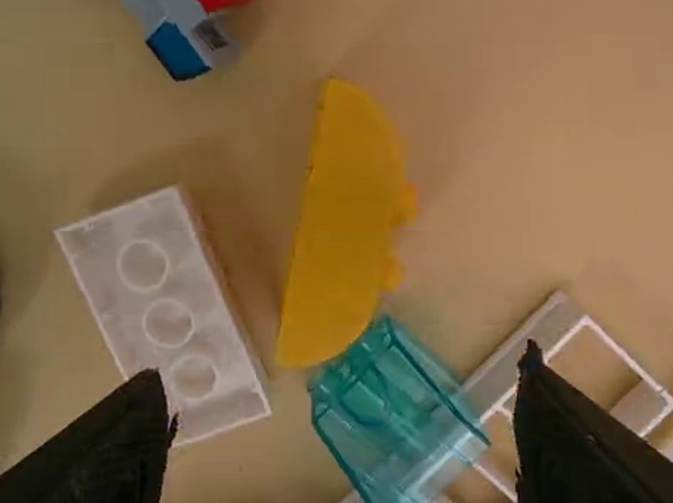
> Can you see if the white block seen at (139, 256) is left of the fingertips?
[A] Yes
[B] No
[A] Yes
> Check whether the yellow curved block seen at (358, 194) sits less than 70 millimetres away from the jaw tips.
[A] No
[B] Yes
[B] Yes
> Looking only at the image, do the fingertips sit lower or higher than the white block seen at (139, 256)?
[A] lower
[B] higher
[A] lower
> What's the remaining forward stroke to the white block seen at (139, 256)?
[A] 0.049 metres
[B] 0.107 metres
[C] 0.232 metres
[A] 0.049 metres
